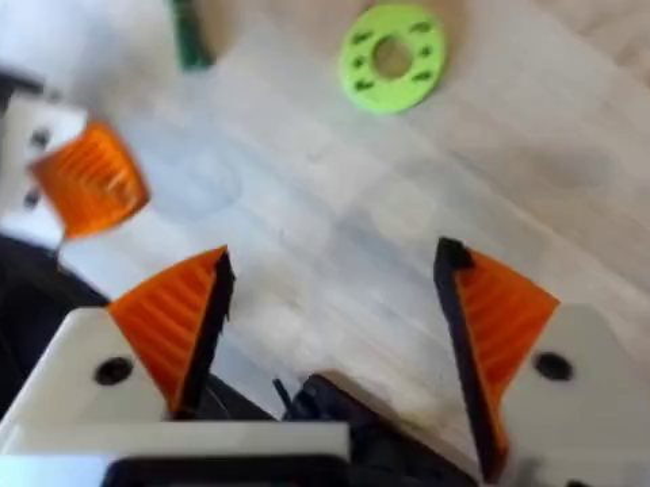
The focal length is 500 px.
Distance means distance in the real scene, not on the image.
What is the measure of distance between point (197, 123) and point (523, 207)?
33.1cm

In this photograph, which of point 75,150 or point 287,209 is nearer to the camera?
point 75,150

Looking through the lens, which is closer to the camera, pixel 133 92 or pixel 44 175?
pixel 44 175

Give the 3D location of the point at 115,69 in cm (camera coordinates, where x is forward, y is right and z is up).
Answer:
(50.2, -21.4, 17.8)

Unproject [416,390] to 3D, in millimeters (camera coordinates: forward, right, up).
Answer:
(517, 94, -152)

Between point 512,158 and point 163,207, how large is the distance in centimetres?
35.2

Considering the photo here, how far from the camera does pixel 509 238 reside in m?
0.48

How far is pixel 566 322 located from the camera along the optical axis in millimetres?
133

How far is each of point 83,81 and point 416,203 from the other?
36.4cm

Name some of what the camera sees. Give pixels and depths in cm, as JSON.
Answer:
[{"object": "dark-green vegetable", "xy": [191, 33], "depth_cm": 46.1}]

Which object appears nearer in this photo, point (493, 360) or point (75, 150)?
point (493, 360)

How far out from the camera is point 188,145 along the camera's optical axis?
0.50 meters

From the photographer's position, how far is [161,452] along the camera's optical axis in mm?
99

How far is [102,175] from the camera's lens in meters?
0.33

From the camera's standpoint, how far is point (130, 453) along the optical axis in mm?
99

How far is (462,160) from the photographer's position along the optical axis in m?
0.47

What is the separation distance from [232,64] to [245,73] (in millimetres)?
16

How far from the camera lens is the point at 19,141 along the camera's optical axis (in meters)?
0.32
